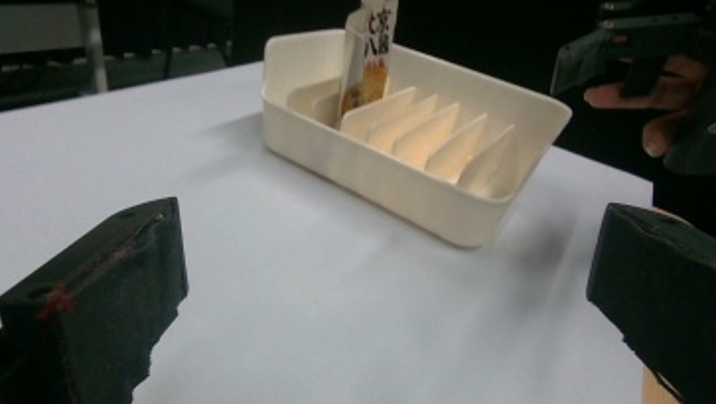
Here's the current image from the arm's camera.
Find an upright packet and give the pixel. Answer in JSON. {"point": [371, 36]}
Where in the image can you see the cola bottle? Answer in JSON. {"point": null}
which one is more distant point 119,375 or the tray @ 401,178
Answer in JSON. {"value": "tray @ 401,178"}
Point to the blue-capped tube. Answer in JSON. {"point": null}
